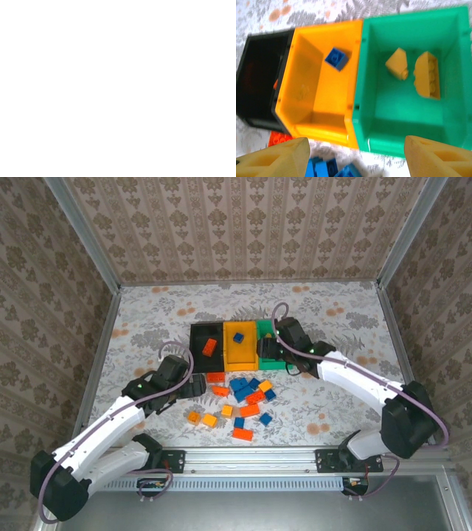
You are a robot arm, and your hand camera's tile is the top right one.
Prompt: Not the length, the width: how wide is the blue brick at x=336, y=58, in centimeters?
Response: 3.6 cm

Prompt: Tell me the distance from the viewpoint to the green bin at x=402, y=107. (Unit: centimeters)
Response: 22.5 cm

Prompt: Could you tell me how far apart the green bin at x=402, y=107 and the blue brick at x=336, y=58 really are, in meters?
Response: 0.144 m

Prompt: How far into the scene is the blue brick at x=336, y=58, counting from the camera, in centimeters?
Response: 26.9 cm

